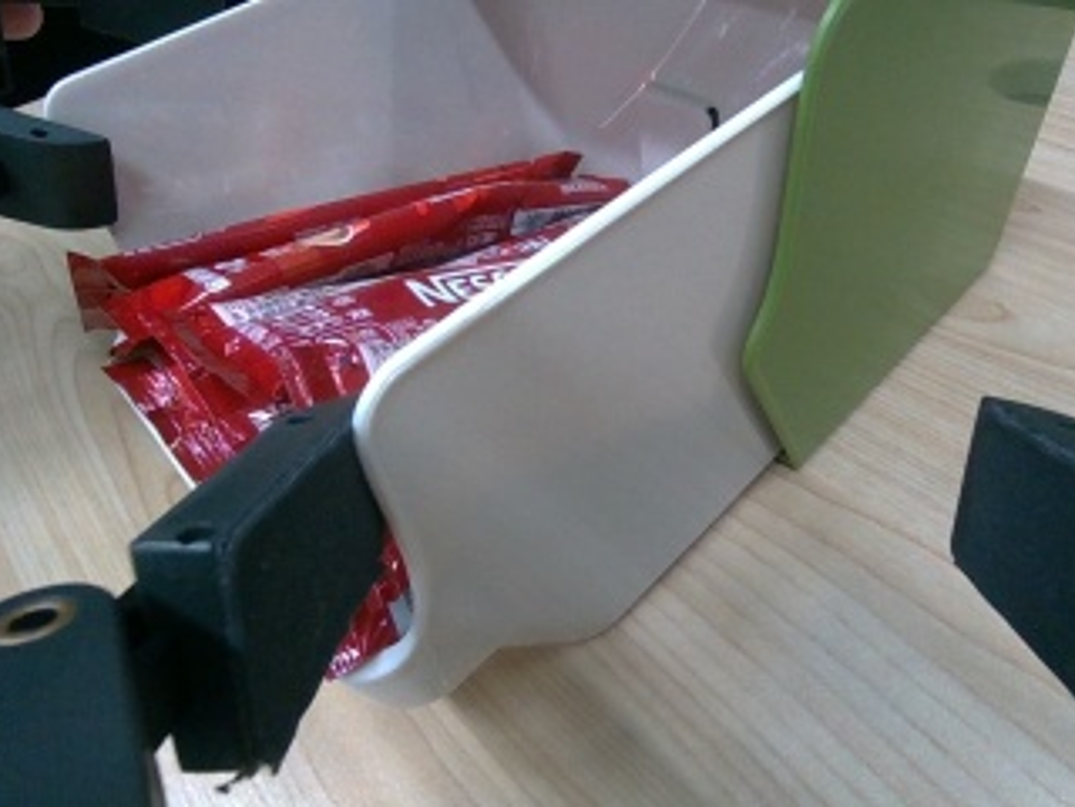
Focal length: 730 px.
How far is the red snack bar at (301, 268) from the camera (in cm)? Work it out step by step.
Physical size ≈ 14.1 cm
Endpoints: (114, 322), (611, 179)
Size in the image = √((611 - 114)² + (322 - 179)²) = 517 px
Distance = focal length · physical size / size in the image = 730 · 14.1 / 517 = 19.9 cm
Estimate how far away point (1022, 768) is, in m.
0.149
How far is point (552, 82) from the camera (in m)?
0.226
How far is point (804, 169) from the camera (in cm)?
11.2
